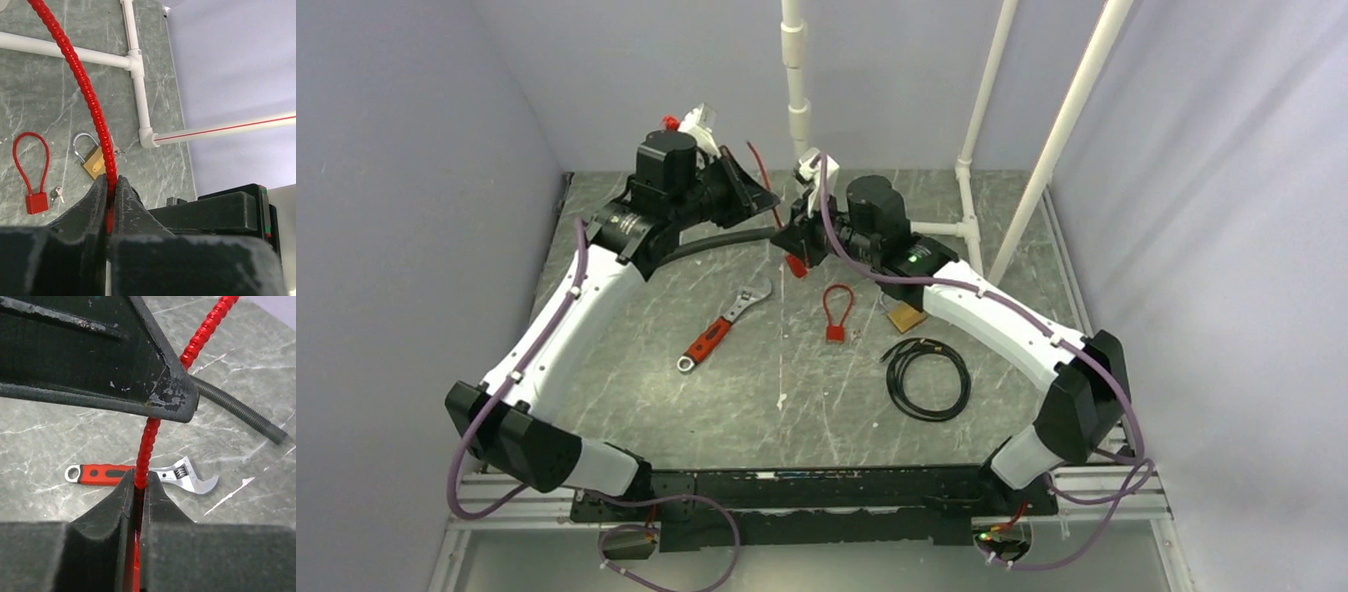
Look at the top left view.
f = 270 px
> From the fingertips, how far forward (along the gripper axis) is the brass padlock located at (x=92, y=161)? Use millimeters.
238 millimeters.
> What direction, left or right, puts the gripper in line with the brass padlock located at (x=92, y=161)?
Left.
